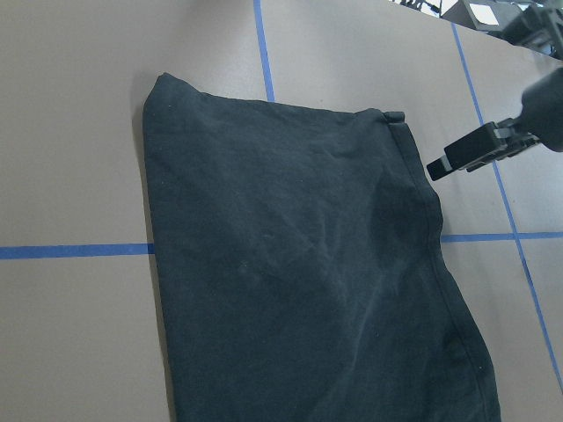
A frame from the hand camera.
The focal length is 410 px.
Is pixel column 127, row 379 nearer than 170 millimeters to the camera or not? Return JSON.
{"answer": false}
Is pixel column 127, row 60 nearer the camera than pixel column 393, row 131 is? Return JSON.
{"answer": true}
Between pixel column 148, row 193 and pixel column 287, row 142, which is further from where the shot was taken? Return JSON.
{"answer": "pixel column 287, row 142"}
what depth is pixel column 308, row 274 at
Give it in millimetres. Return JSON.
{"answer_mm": 412}
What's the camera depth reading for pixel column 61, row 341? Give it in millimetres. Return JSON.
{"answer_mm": 312}
